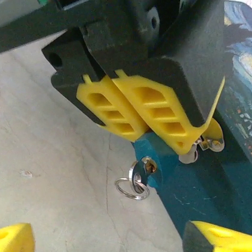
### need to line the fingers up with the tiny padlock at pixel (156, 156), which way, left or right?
right

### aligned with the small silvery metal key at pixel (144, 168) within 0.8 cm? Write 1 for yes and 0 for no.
0

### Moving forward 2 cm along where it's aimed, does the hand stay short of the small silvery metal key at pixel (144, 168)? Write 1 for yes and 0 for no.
1

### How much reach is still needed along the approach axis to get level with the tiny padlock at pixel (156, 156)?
0.030 m

